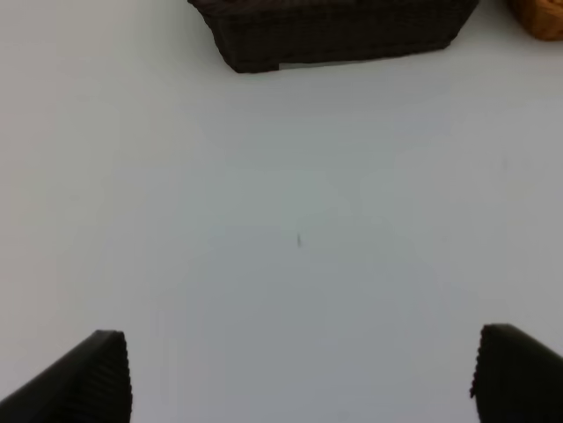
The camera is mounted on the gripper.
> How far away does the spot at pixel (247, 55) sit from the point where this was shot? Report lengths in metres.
0.499 metres.
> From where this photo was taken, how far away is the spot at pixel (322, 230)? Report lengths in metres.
About 0.439 metres from the camera.
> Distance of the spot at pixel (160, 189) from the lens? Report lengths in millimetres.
Its depth is about 456 millimetres.
